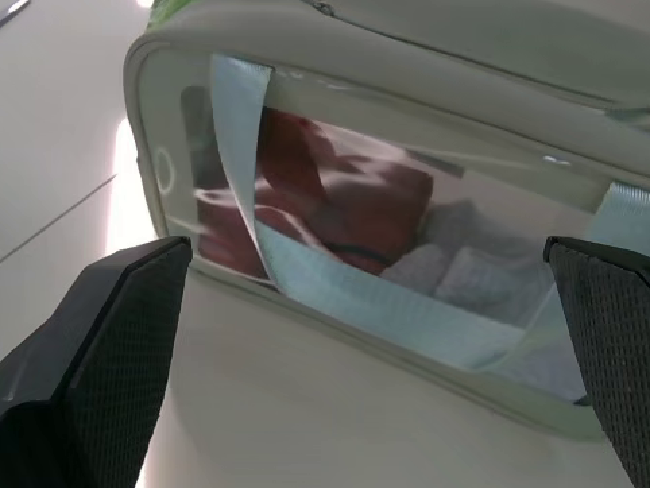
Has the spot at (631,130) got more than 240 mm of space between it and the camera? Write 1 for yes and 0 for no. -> 0
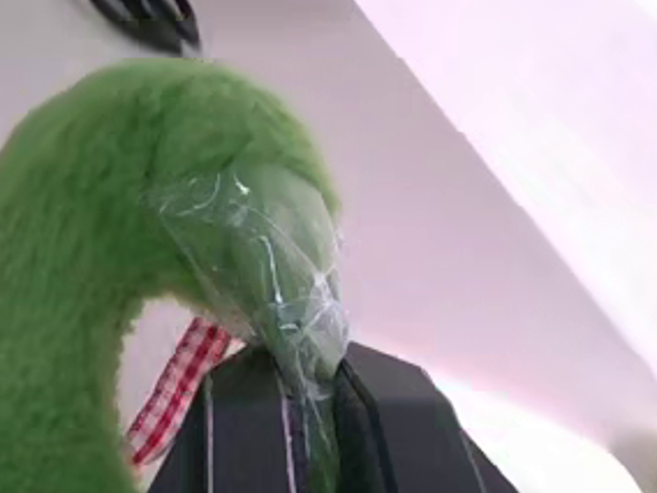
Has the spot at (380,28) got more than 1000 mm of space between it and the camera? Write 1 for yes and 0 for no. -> 0
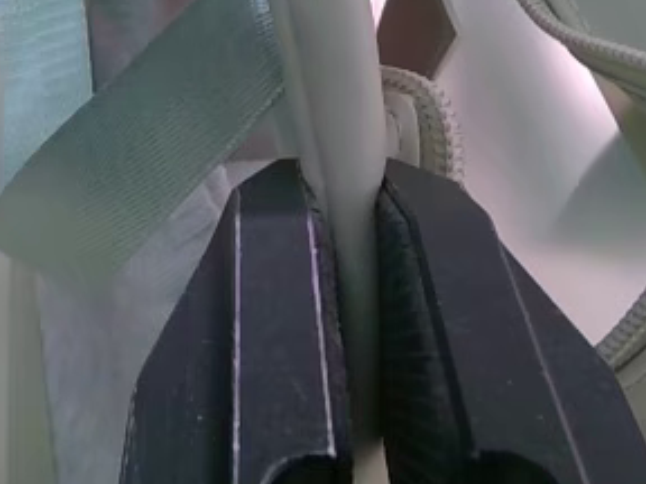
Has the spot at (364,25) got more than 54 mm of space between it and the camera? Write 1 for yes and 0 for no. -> 1
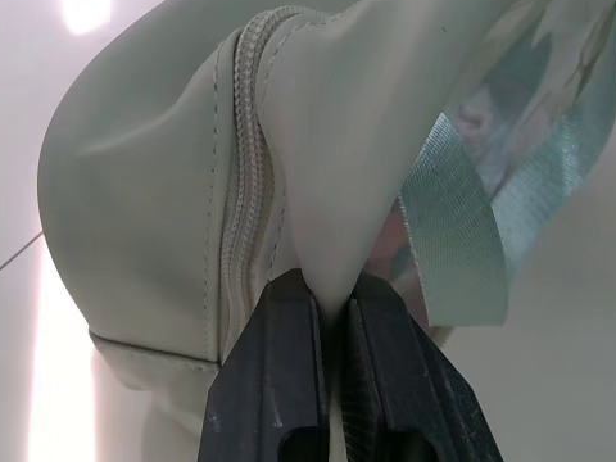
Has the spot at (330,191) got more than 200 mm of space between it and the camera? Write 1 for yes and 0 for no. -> 0
